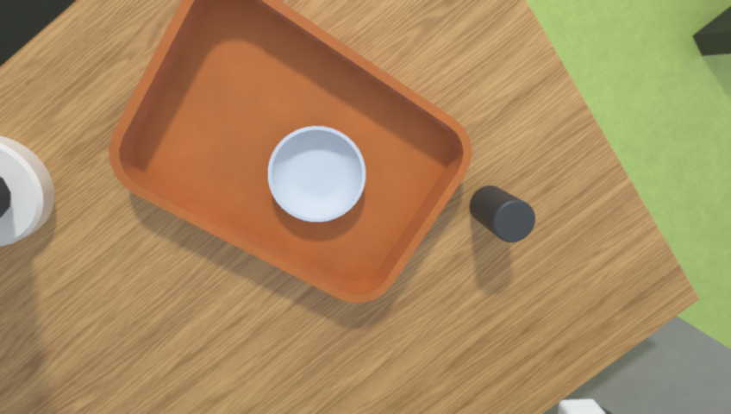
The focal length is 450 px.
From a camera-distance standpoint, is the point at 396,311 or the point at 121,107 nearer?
the point at 121,107

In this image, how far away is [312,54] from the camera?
1.228ft

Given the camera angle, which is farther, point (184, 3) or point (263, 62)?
point (263, 62)

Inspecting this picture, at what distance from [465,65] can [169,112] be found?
0.255 metres

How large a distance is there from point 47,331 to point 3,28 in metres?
0.860

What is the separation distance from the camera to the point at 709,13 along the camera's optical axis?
4.521 ft

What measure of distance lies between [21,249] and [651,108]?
5.371 feet

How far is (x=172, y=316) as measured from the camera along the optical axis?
422 mm

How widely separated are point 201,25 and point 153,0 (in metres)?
0.039

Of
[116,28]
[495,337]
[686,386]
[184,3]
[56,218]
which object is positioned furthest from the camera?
[686,386]

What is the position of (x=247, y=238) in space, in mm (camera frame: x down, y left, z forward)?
(27, 101, 385)

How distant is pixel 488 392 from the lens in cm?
49.1

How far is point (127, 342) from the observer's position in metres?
0.423

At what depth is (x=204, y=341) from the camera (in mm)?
433

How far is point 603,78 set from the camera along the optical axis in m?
1.389

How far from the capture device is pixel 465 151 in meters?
0.380

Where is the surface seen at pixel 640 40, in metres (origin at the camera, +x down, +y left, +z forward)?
(-0.507, -0.841, 1.373)
